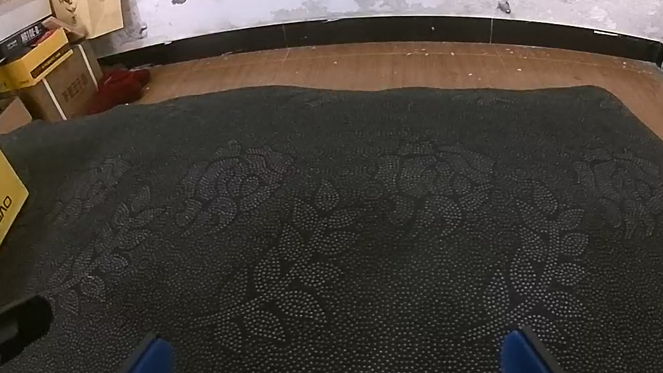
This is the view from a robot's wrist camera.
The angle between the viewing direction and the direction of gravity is 47°.
